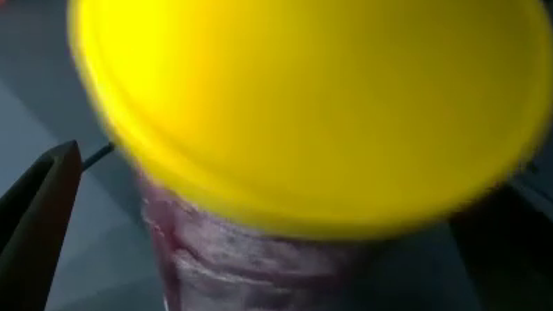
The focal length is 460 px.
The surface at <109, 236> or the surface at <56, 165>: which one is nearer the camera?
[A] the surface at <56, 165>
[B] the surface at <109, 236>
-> A
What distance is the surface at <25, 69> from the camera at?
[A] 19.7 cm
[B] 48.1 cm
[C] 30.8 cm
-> C
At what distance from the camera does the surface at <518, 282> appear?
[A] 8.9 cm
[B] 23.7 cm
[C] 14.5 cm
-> A
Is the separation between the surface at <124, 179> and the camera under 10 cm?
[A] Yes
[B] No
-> B
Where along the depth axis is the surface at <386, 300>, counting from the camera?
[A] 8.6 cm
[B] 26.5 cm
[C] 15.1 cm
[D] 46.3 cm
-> B
